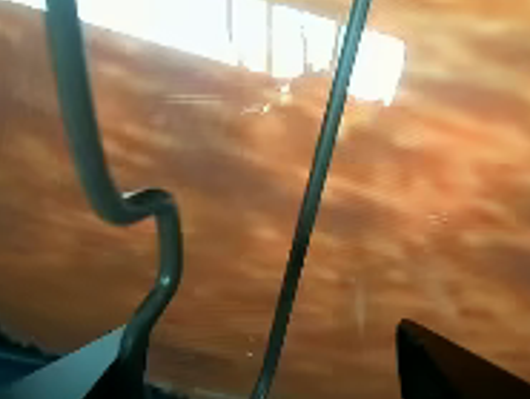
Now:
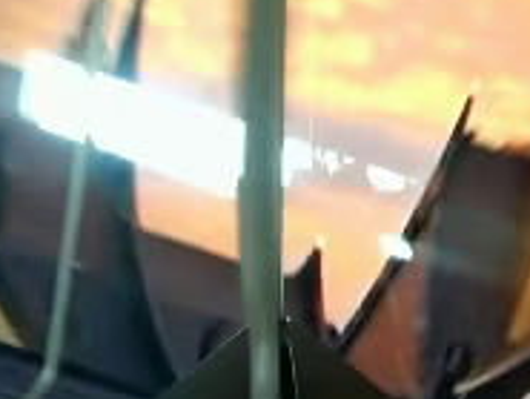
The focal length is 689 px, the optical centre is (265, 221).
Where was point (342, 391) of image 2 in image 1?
on the gripper
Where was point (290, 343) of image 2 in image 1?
on the gripper
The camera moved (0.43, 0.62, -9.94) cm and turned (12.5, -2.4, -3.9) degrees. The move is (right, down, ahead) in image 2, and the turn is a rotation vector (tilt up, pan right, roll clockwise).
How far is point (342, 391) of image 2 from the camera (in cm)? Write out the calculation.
Same point in image 1: it moves with the camera, so can't triangulate
Depth by eye ≈ 12.3 cm
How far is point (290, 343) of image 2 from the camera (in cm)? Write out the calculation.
Same point in image 1: it moves with the camera, so can't triangulate
Depth by eye ≈ 14.7 cm
